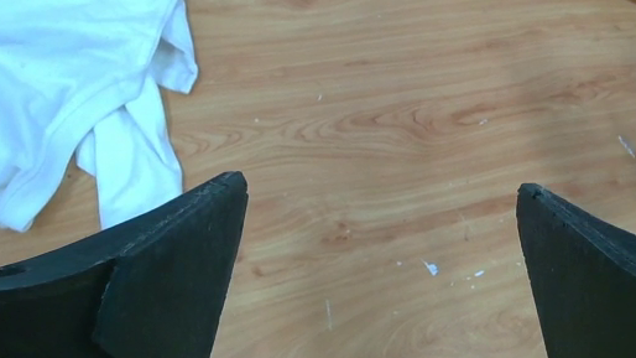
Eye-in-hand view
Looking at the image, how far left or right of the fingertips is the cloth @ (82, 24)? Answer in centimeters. Left by 25.4 centimeters.
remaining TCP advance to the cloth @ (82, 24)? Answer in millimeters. 236 millimeters.
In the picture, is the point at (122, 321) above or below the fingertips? Below.
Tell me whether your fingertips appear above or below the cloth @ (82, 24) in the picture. Below.
